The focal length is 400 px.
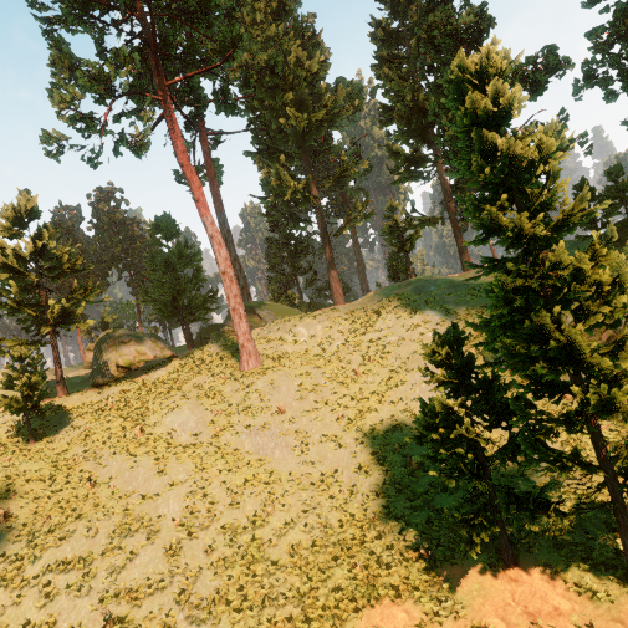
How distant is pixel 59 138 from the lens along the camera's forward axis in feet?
79.2

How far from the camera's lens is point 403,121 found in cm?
4612

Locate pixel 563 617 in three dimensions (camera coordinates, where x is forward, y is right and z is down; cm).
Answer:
(1252, 743, 910)

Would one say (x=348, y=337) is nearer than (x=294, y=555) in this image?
No

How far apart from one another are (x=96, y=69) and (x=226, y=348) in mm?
22904

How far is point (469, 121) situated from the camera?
11733 mm

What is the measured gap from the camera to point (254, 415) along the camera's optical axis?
24203mm

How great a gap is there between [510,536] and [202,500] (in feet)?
43.7

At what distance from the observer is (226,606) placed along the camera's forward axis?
47.8 ft

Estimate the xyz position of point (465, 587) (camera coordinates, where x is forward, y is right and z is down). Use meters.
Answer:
(14.34, 5.24, 9.57)

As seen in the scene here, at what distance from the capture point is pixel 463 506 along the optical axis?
705 inches

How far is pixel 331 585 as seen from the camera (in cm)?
1547

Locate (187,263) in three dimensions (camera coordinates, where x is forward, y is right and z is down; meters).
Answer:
(52.46, -17.23, -6.84)

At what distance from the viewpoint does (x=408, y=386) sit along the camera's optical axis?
25935 millimetres

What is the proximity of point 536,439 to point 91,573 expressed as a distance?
56.0ft

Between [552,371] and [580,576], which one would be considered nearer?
[552,371]

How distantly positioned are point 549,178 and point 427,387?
1658 cm

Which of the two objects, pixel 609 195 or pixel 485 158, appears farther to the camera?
pixel 609 195

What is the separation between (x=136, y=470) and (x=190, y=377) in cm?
1090

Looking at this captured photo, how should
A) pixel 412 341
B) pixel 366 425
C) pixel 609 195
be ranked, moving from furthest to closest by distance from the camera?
pixel 609 195
pixel 412 341
pixel 366 425

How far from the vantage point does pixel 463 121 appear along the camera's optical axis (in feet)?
38.7

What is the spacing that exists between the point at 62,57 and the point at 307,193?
27.4 metres

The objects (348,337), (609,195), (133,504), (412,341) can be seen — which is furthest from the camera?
(609,195)
